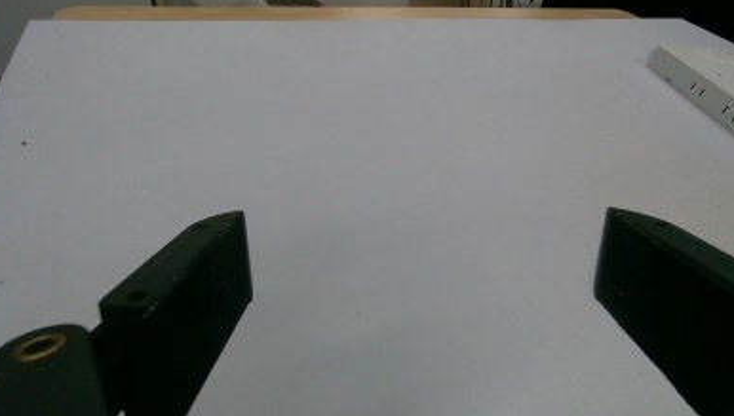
Prompt: Tell me the distance between the camera and the spot at <291, 301>.
A) 16.2 inches B) 7.4 inches
Response: B

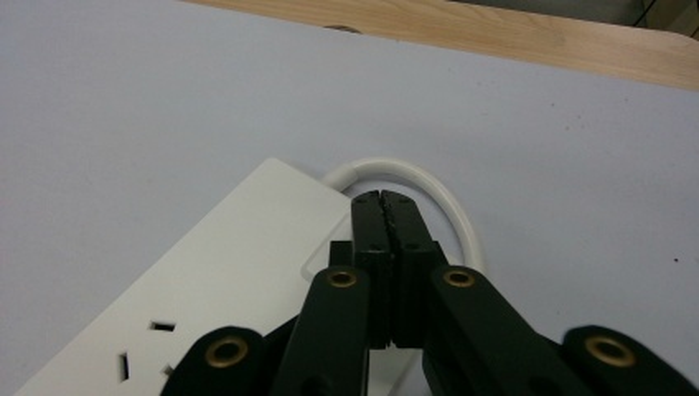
Prompt: Tell me the distance between the camera and the spot at <571, 289>.
A) 8.7 inches B) 5.2 inches
Response: B

